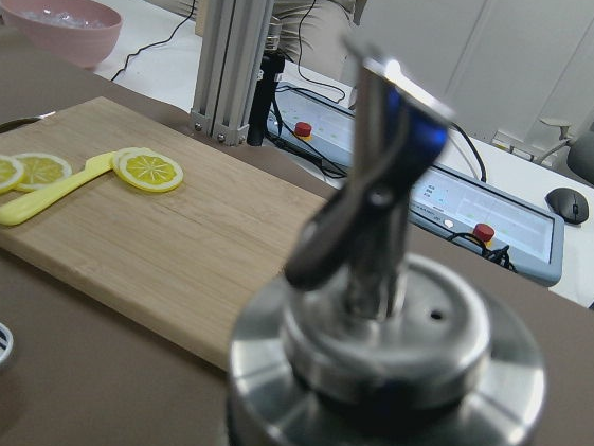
How far are the point at column 72, row 192 and the spout cap at column 384, row 372 from each other?

13.9 inches

In this picture, how far from the camera is the point at column 72, row 192?

16.6 inches

Is the spout cap at column 384, row 372 less than 4 inches out from the lens? Reply YES or NO.

NO

nearer the camera? the point at column 488, row 425 or the point at column 107, row 296

the point at column 488, row 425

Could you estimate how far the point at column 171, row 345 is from the camera?

13.5 inches

Which of the point at column 292, row 376 and the point at column 565, row 113 is at the greater distance from the camera?

the point at column 565, row 113

Find the distance between the point at column 29, row 177 and the camera.

16.4 inches

